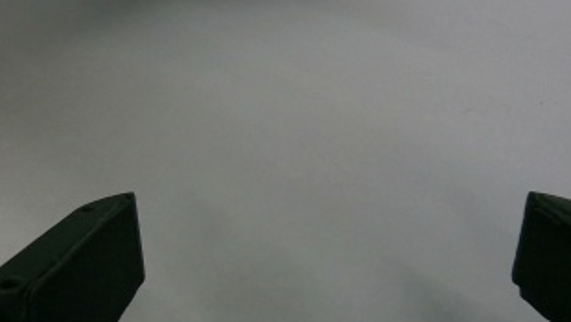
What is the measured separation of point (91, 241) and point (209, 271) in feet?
0.181

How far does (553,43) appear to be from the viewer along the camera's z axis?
0.199 meters

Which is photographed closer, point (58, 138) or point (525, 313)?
point (525, 313)

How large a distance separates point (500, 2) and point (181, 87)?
17.9 centimetres

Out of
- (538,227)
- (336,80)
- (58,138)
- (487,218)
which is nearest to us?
(538,227)

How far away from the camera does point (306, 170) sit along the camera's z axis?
0.145 metres

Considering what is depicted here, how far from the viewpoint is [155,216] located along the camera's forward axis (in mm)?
133

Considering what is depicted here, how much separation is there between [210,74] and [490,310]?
0.463ft

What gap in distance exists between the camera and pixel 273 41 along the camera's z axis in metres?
0.198

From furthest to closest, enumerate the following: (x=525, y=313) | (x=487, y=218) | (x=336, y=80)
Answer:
(x=336, y=80) → (x=487, y=218) → (x=525, y=313)

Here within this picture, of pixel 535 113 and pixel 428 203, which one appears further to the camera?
pixel 535 113

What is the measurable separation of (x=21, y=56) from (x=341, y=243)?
171 millimetres

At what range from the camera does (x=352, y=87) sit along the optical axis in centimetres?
17.6

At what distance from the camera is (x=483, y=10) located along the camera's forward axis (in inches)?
8.57

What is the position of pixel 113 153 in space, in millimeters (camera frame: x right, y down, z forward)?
(-64, -3, 150)

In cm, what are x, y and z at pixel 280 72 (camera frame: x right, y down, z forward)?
(-0.2, -3.9, 18.2)

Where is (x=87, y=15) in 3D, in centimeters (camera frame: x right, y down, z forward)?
(-10.2, -7.5, 21.1)

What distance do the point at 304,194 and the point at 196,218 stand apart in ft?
0.123

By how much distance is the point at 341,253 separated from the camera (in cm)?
12.4

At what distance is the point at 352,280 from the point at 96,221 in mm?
75

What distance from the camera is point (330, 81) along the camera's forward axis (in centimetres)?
17.8

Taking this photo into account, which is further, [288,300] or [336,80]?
[336,80]

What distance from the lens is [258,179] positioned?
0.143m
